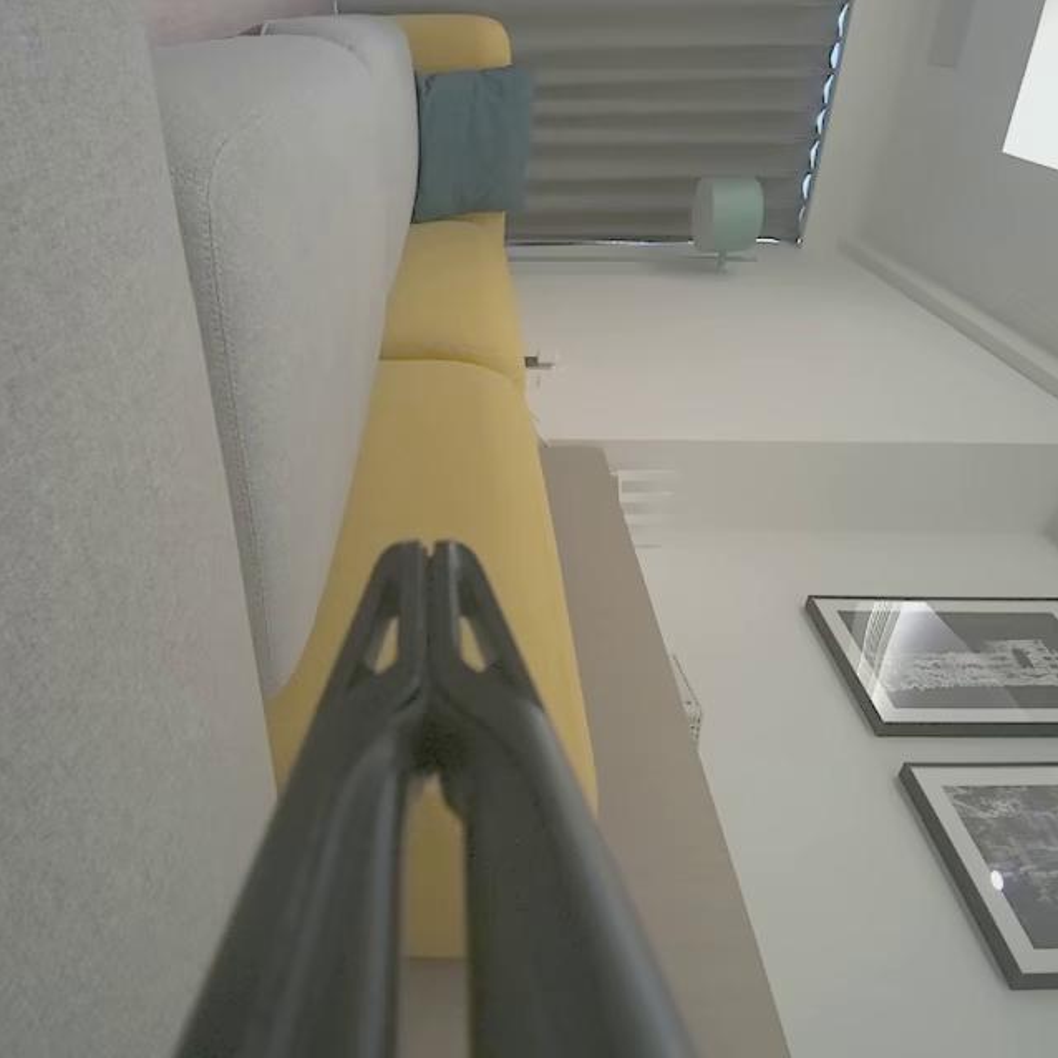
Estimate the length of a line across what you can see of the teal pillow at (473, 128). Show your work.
True size ≈ 43.3 cm
Edge pixels: (471, 211), (476, 71)
Size in pixels = √((476 - 471)² + (211 - 71)²) = 140 px
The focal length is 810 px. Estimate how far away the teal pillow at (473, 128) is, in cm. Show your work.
Depth = focal length × true size / size in pixels = 810 × 43.3 / 140 = 250.5 cm
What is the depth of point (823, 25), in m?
3.29
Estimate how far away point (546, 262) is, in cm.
350.2
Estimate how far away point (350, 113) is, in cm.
115.1
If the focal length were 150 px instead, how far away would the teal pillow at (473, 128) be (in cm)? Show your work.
Depth = focal length × true size / size in pixels = 150 × 43.3 / 140 = 46.4 cm
